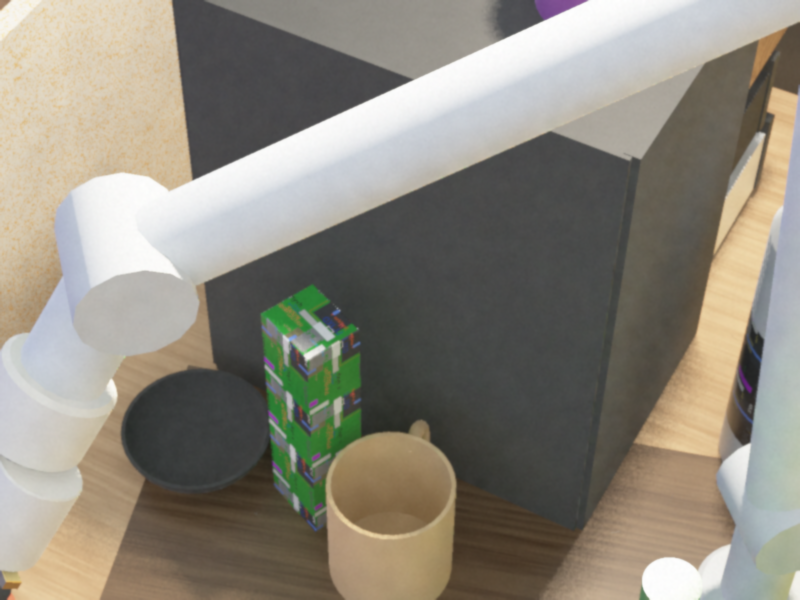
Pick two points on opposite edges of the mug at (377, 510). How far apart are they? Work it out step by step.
True size: about 8.4 cm
Edge pixels: (327, 510), (454, 510)
Size in the image = 454 - 327 = 127 px
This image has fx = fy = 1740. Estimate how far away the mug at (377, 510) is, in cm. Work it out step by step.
Depth = focal length * true size / size in the image = 1740 * 8.4 / 127 = 115.1 cm
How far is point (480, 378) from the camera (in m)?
1.192
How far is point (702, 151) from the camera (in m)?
1.128
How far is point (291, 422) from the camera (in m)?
1.189
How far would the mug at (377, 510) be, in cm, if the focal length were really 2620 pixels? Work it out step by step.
Depth = focal length * true size / size in the image = 2620 * 8.4 / 127 = 173.3 cm
